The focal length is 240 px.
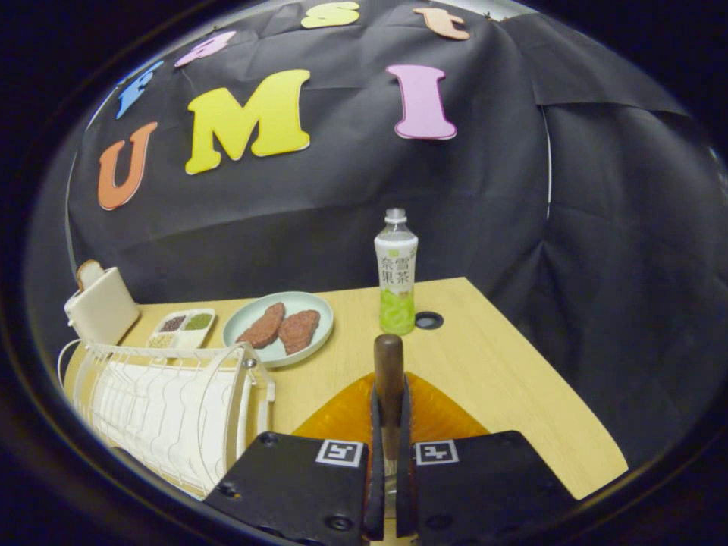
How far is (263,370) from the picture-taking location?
0.27 metres

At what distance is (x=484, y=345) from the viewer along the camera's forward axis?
12.91 inches

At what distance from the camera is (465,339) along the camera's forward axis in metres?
0.35

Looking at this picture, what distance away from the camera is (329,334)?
1.219ft

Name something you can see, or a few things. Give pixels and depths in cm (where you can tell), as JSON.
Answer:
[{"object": "pale green plate", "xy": [246, 319], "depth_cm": 42.4}, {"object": "cream box", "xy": [101, 307]}, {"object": "drink bottle", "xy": [395, 274], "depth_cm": 32.2}, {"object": "white wire dish rack", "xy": [164, 409]}]

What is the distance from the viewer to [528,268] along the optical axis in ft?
2.15

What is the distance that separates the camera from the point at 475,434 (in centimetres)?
6.5

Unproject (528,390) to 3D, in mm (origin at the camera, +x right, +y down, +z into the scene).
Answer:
(210, 177, 228)

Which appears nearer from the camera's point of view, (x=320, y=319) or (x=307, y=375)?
(x=307, y=375)

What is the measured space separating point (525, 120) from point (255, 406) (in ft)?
3.08

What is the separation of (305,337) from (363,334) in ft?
0.32

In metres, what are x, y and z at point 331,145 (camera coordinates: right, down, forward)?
(-0.083, -0.329, 0.480)

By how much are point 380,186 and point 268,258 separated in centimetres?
33.6

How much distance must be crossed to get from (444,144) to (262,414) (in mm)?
685

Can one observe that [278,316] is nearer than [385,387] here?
No

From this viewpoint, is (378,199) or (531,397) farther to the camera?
(378,199)

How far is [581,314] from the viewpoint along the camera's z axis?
18.91 inches

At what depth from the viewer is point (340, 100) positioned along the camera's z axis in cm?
42.6
